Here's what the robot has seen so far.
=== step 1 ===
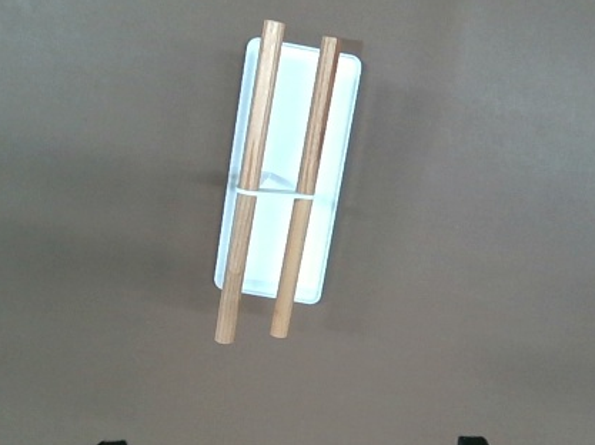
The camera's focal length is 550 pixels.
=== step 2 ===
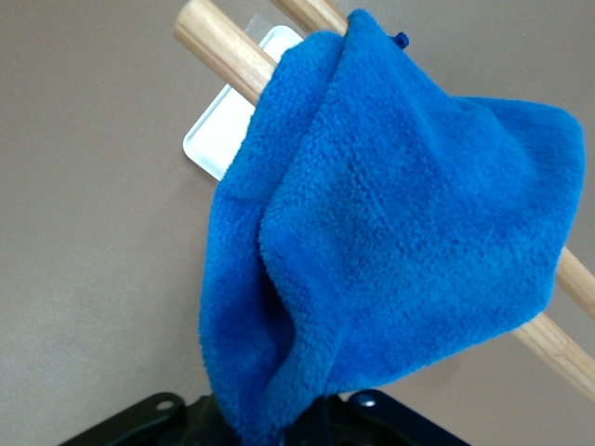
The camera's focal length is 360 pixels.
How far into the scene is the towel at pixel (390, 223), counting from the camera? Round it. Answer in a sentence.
Looking through the camera, the towel at pixel (390, 223) is about 0.11 m away.
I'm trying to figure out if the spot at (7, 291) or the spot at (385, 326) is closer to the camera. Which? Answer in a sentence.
The spot at (7, 291) and the spot at (385, 326) differ in depth, and the closer of them is the spot at (385, 326).
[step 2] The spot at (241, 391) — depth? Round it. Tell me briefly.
The depth of the spot at (241, 391) is 0.10 m.
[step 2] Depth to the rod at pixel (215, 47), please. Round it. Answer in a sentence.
The rod at pixel (215, 47) is at a depth of 0.10 m.
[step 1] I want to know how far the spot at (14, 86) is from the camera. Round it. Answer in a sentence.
Looking through the camera, the spot at (14, 86) is about 0.53 m away.
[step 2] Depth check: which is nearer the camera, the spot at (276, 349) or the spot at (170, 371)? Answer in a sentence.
Comparing the spot at (276, 349) with the spot at (170, 371), the nearer to the camera is the spot at (276, 349).
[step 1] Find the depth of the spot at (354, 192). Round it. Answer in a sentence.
The z-distance from the camera to the spot at (354, 192) is 0.53 m.
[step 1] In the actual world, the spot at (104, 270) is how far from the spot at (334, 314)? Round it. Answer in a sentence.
The estimated distance from the spot at (334, 314) to the spot at (104, 270) is 0.23 m.
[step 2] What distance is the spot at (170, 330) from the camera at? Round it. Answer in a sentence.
The estimated depth of the spot at (170, 330) from the camera is 0.24 m.
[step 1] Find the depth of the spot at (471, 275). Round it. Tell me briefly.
The scene depth at the spot at (471, 275) is 0.54 m.
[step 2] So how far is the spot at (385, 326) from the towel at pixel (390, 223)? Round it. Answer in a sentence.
The spot at (385, 326) and the towel at pixel (390, 223) sit about 0.03 m from each other.
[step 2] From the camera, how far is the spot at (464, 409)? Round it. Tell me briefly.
The depth of the spot at (464, 409) is 0.29 m.
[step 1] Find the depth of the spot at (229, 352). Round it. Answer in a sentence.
From where the picture was taken, the spot at (229, 352) is about 0.57 m away.
